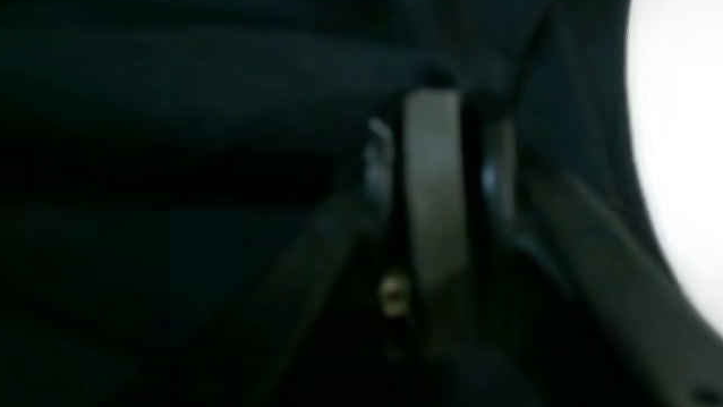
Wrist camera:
* **shallower of the T-shirt @ [74, 58] and the surface at [645, 372]:** surface at [645, 372]
* **the surface at [215, 214] depth value (cm):** 14.0
* **the surface at [40, 331] z distance from camera (cm):** 14.3
* **camera depth of the surface at [636, 143] (cm):** 14.4
* **the T-shirt @ [74, 58] → the surface at [636, 143] length (cm):** 12.6
* **straight-line distance the surface at [215, 214] to the surface at [17, 340] (cm):** 4.7
* **range to the surface at [17, 340] (cm):** 14.3
* **the surface at [128, 277] depth estimate (cm):** 14.2
